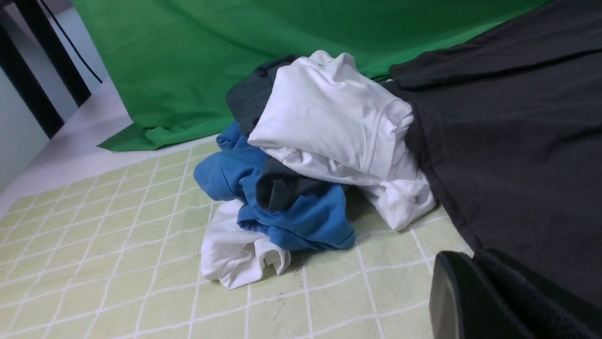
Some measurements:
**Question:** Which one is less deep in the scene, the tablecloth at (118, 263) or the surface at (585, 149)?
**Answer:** The surface at (585, 149) is closest.

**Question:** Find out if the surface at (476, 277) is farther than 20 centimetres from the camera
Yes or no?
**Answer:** no

